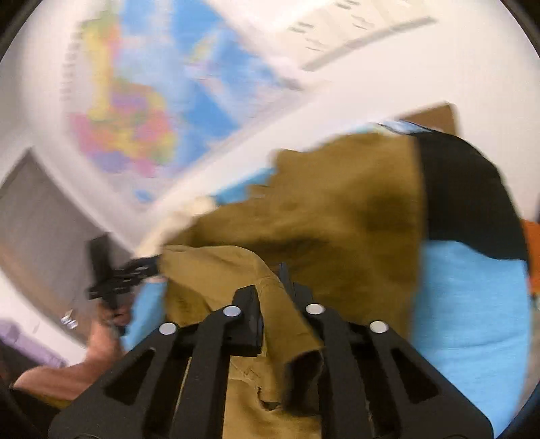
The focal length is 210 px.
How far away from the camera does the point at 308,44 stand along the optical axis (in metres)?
0.23

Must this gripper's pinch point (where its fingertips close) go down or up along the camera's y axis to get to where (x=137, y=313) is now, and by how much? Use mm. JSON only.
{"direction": "down", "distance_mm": 279}

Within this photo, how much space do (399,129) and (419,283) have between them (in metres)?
0.24

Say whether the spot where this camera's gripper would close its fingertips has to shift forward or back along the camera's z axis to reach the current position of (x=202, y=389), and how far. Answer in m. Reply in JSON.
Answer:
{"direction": "back", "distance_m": 0.089}

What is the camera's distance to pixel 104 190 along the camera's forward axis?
79.8 cm

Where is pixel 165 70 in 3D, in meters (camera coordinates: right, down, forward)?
(-0.215, -0.304, 0.312)

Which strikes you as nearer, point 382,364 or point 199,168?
point 382,364

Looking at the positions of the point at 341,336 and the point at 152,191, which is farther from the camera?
the point at 152,191

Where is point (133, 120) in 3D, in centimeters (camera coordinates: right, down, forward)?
(-37.1, -26.4, 43.2)

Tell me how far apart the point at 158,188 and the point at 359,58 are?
2.266 feet

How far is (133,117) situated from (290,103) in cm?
41.7

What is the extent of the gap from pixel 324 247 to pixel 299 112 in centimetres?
26.0

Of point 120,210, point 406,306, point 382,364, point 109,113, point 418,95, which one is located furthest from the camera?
point 120,210

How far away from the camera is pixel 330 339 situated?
6.0 cm

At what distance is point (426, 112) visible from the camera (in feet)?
0.81

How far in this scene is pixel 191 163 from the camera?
51.6cm

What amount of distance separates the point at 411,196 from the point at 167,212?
2.633 ft

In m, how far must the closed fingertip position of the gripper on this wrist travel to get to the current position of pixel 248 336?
0.06

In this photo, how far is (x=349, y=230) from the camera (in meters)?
0.20

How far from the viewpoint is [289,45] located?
0.803ft

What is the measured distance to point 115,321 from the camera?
0.28 meters

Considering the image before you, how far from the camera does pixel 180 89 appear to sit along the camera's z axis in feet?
1.14

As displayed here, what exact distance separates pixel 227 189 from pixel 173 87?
1.002 feet

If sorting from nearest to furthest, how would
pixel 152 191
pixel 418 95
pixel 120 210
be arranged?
pixel 418 95, pixel 152 191, pixel 120 210

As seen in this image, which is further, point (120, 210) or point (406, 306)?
point (120, 210)

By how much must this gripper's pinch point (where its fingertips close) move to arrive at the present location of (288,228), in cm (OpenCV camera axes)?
(2.0, -2.4, 10.9)

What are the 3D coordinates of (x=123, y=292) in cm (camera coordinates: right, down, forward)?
(-26.1, 13.5, 28.8)
